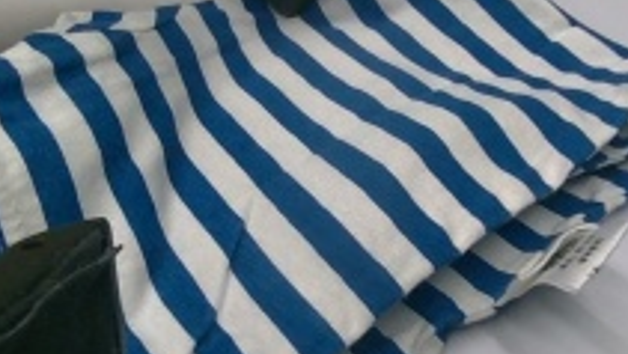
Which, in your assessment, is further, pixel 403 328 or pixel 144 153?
pixel 144 153

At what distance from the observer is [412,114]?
200 millimetres

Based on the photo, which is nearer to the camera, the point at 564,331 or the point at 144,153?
the point at 564,331

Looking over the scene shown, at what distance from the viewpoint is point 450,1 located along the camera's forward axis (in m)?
0.241

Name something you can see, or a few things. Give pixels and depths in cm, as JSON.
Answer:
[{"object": "small white label", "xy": [566, 254], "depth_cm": 14.7}, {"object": "cloth", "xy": [263, 174], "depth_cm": 19.2}]

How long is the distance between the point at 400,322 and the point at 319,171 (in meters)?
0.053

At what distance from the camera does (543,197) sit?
17.9 centimetres

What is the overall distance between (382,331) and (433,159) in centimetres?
5.4

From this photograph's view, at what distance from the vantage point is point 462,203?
0.172m

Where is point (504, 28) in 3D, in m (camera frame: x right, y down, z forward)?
(0.071, -0.055, 0.236)

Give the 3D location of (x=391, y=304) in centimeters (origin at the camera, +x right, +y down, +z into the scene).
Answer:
(1.9, 3.1, 15.7)

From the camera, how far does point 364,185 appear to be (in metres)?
0.180

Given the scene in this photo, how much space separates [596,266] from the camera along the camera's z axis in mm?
139

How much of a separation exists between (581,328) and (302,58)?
13.3cm

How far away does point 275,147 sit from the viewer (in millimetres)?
200

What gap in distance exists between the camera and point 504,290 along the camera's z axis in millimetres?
157

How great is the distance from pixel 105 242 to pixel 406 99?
0.138m

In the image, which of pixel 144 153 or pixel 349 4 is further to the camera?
pixel 349 4
